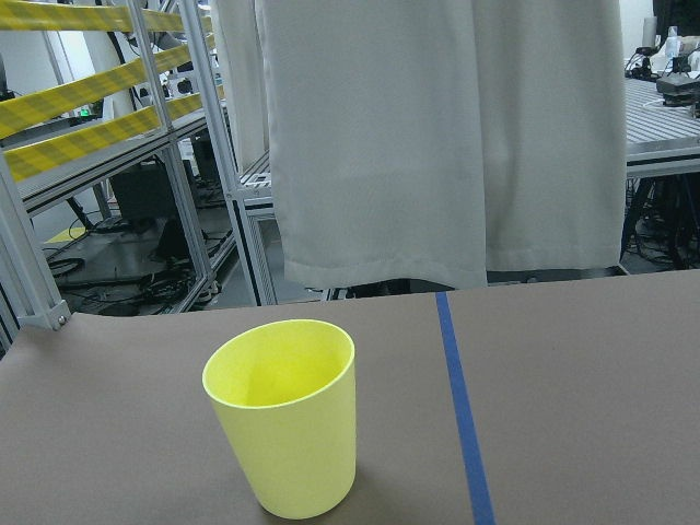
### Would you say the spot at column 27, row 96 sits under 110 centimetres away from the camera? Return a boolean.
False

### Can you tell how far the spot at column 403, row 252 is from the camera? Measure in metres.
1.071

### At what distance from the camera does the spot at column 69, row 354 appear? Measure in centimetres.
47.0

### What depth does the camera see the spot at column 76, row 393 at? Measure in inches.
16.5

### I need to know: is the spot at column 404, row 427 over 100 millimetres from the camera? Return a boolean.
True

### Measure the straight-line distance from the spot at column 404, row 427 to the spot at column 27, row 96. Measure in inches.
60.7

